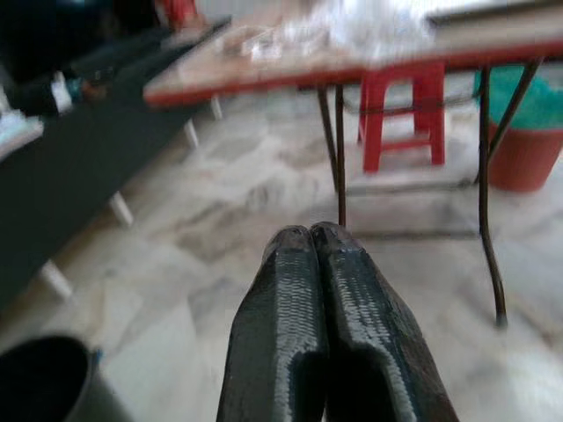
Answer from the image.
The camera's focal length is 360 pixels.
[request] What is the distance between the surface at 431,47 and the surface at 522,37, measured point to point (centimeters)? No need to be exact.
[reply] 9 cm
[request] What is the distance between the surface at 208,54 and the surface at 544,299, measured point to point (centimeters)? No need to be exact.
[reply] 101 cm
[request] What is the distance between the surface at 521,406 and the surface at 423,33, measured point to point (centimeters)? No need to be exact.
[reply] 79 cm
